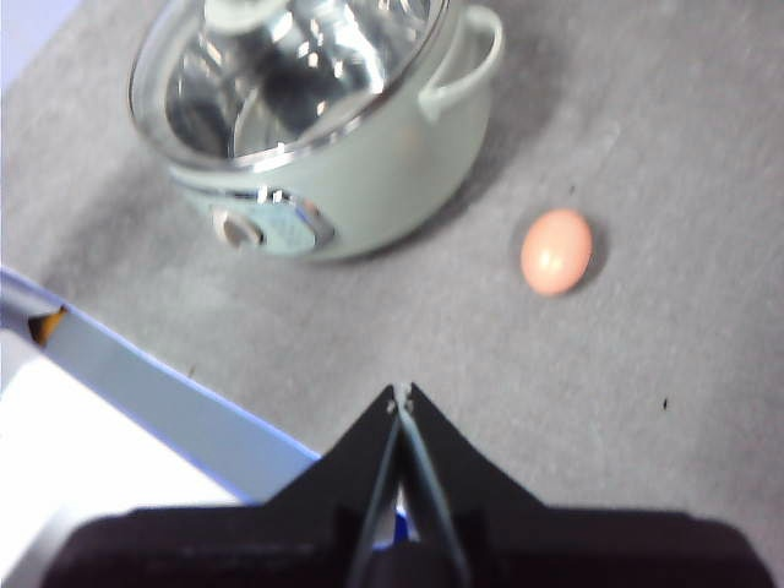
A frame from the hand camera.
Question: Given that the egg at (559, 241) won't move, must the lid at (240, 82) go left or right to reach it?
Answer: right

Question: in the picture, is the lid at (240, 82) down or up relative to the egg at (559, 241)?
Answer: up

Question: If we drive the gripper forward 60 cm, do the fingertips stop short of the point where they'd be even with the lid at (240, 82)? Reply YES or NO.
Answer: NO

